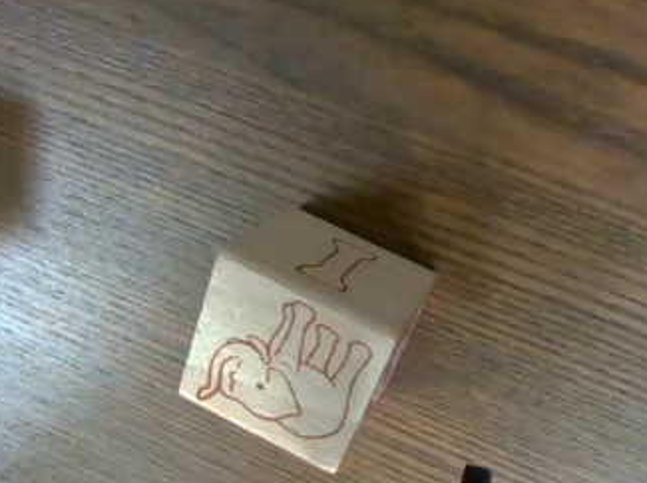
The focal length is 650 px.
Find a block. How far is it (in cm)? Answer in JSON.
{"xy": [315, 297], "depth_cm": 9.6}
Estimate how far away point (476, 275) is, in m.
0.119
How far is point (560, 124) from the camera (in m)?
0.105
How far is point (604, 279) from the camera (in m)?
0.112
